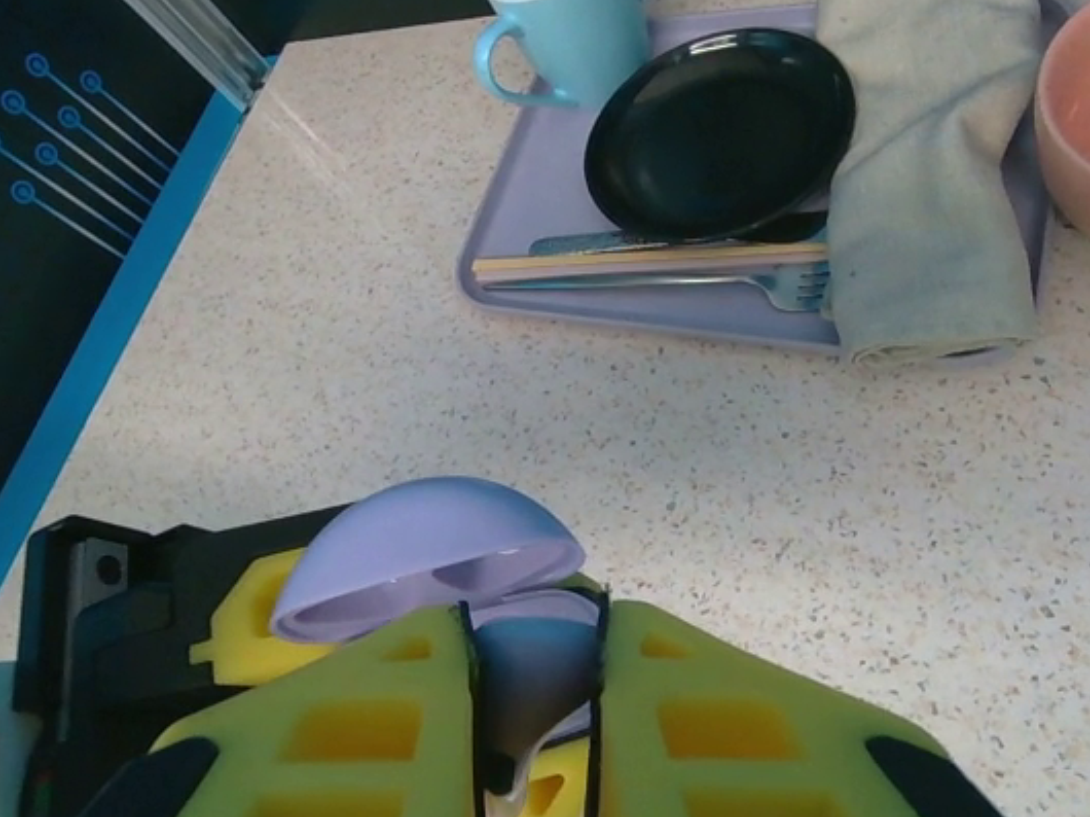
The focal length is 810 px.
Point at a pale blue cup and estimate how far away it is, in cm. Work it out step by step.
Pixel: (585, 46)
Endpoints: (490, 1), (640, 1)
Span in the image = 640 - 490 = 150 px
Physical span ≈ 8.9 cm
Distance = focal length × physical span / span in the image = 810 × 8.9 / 150 = 48.1 cm
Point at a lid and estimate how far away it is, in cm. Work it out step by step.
Pixel: (443, 540)
Endpoints: (284, 585), (553, 516)
Span in the image = √((553 - 284)² + (585 - 516)²) = 278 px
Physical span ≈ 4.1 cm
Distance = focal length × physical span / span in the image = 810 × 4.1 / 278 = 11.9 cm
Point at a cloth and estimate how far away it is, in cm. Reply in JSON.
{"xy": [930, 25], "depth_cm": 40.3}
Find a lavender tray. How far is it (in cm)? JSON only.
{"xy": [537, 196], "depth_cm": 50.2}
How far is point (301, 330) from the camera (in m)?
0.548
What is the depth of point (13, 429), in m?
0.634
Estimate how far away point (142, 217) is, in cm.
71.4
